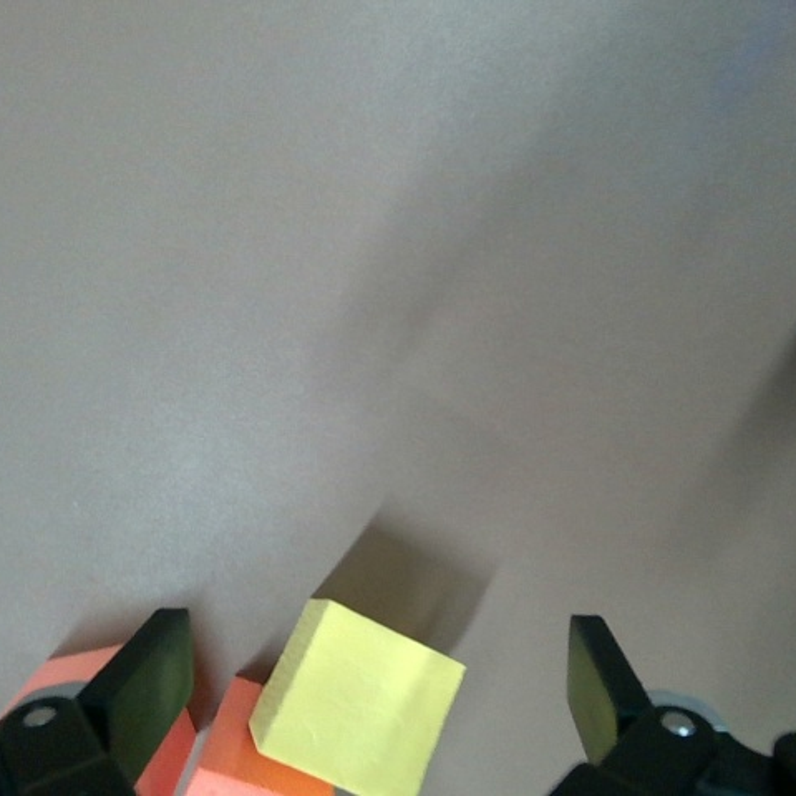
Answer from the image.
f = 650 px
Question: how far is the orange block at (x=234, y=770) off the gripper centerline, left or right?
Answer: left 68 mm

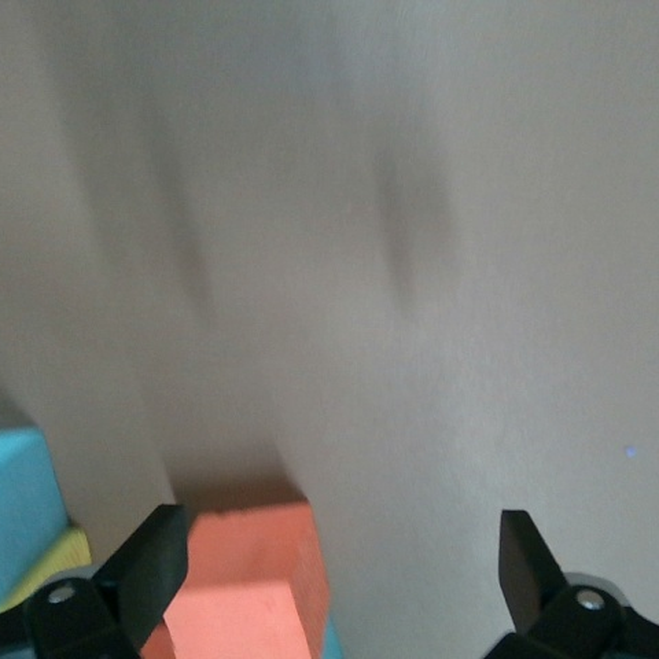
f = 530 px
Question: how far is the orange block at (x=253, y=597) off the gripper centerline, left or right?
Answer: left 45 mm

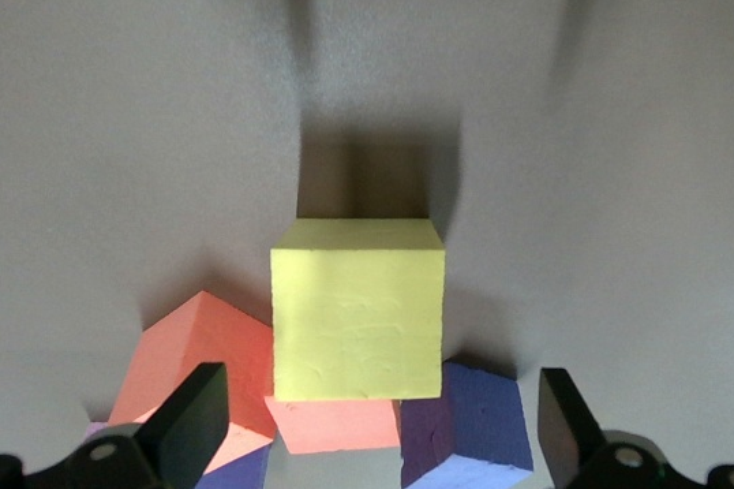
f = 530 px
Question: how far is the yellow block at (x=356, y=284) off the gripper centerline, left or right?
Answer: left 12 mm

